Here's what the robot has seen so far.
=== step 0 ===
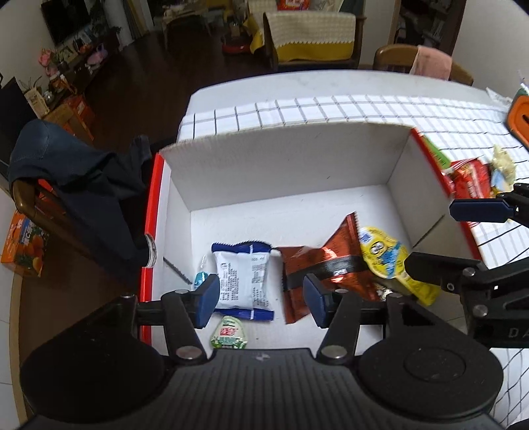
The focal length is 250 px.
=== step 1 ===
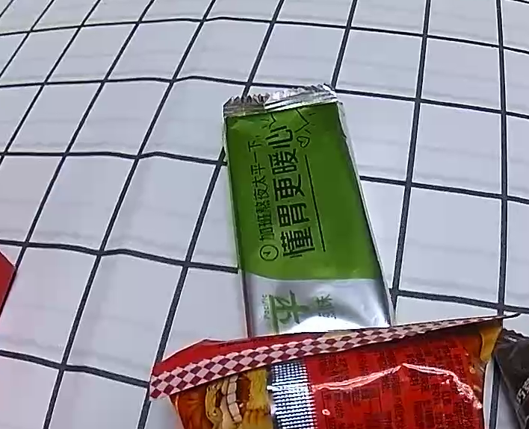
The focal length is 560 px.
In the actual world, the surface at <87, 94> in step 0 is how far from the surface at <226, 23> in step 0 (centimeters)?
213.3cm.
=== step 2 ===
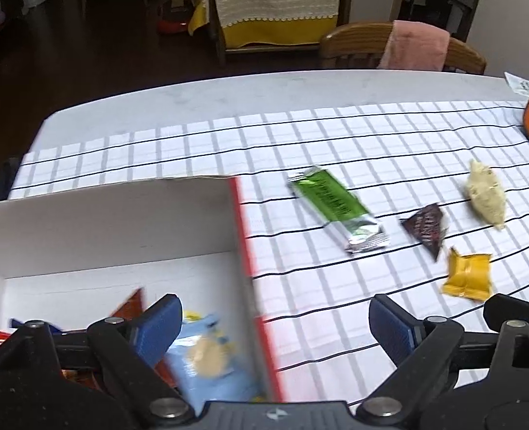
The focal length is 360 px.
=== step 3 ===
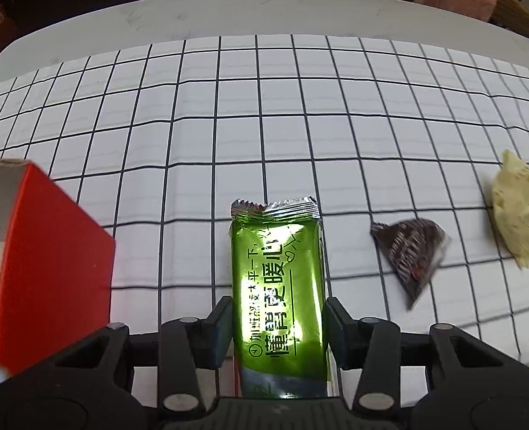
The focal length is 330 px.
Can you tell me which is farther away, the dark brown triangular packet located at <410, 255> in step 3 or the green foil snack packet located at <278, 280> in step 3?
The dark brown triangular packet.
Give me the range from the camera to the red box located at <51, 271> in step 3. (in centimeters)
13.6cm.
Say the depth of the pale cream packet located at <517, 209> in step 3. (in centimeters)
18.8cm.
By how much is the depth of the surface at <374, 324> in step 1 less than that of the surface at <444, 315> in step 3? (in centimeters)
2.6cm.
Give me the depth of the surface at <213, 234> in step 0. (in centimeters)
29.5cm.
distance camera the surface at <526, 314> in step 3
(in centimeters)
18.9cm.
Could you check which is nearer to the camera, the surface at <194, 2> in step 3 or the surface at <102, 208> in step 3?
The surface at <102, 208> in step 3.
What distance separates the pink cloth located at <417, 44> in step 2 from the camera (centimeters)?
75.1cm.
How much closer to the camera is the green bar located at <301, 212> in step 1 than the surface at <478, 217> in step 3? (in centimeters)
3.3cm.
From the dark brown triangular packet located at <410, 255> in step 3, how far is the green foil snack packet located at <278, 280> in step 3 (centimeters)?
9.8cm.
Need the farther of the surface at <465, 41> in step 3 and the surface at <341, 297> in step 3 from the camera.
The surface at <465, 41> in step 3.
